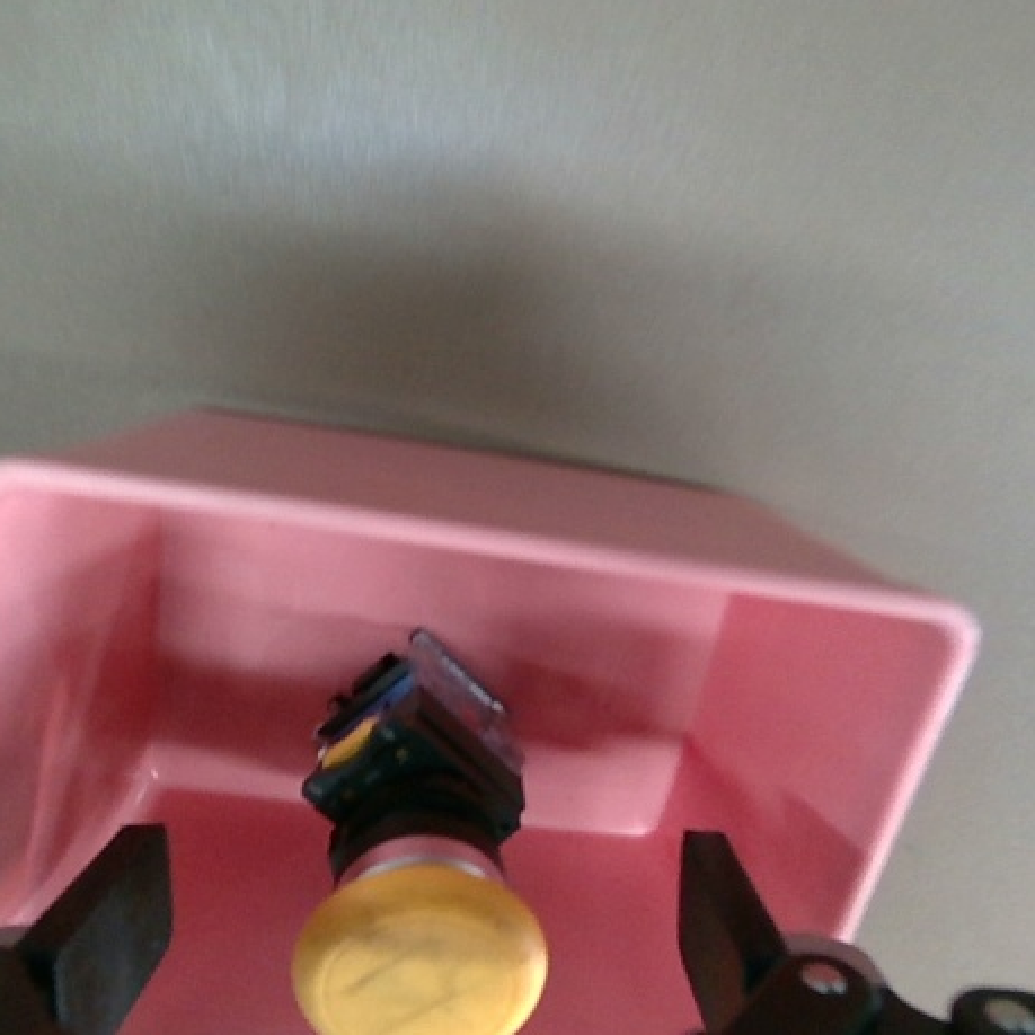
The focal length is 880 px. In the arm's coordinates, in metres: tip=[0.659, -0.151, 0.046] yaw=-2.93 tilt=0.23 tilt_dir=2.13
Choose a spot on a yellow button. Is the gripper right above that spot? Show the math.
Yellow button: at (418, 966)
Where the gripper would land: (433, 853)
Error right in the image ~ -0.003 m
Error up in the image ~ 0.007 m (as if seen from straight overhead; perspective puts the point's pixel below the landing spot)
Image right, in the arm's axes = (cos(yaw), sin(yaw)) = (cos(-2.93), sin(-2.93)) = (-0.978, -0.210)
Image up, in the arm's axes = (-sin(yaw), cos(yaw)) = (0.210, -0.978)
Move = error right * image right + error up * image up = -0.003 * (-0.978, -0.210) + 0.007 * (0.210, -0.978) = (0.004, -0.006) m
New position = tip + move = (0.659, -0.151) + (0.004, -0.006) = (0.663, -0.157) m
Distance to move = sqrt(0.004**2 + (-0.006)**2) = 0.007 m
Lined up (within 0.02 m)? 0.007 < 0.02, so yes
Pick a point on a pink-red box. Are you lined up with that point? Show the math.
Pink-red box: at (57, 668)
Where the gripper would land: (433, 853)
Error right in the image ~ -0.060 m
Error up in the image ~ 0.044 m
Image right, in the arm's axes = (cos(yaw), sin(yaw)) = (cos(-2.93), sin(-2.93)) = (-0.978, -0.210)
Image up, in the arm's axes = (-sin(yaw), cos(yaw)) = (0.210, -0.978)
Move = error right * image right + error up * image up = -0.060 * (-0.978, -0.210) + 0.044 * (0.210, -0.978) = (0.068, -0.030) m
New position = tip + move = (0.659, -0.151) + (0.068, -0.030) = (0.727, -0.181) m
Distance to move = sqrt(0.068**2 + (-0.030)**2) = 0.074 m
Lined up (within 0.02 m)? 0.074 >= 0.02, so no
